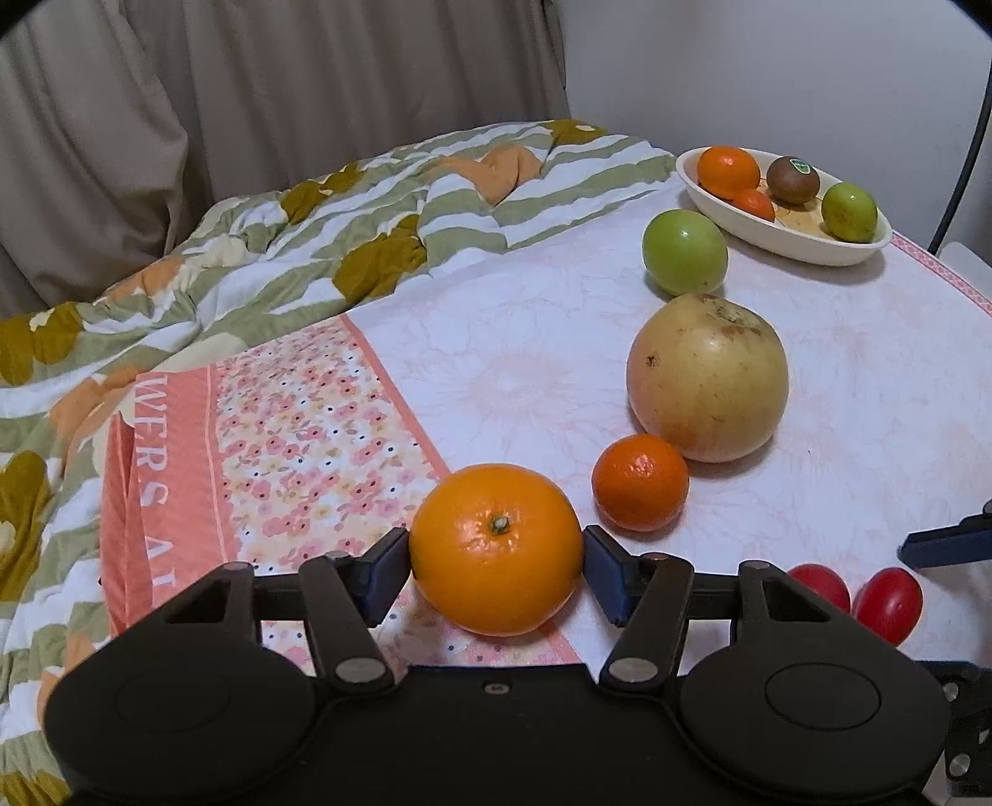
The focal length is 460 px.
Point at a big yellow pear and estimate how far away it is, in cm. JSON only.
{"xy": [707, 379], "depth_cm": 15.6}
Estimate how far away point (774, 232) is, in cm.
25.5
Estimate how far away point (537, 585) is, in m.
0.13
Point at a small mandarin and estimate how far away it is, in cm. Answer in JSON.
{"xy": [640, 482], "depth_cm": 15.6}
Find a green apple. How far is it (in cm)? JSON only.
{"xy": [684, 252], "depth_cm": 23.0}
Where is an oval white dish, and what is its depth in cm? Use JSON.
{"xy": [782, 236], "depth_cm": 25.2}
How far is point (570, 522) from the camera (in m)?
0.14
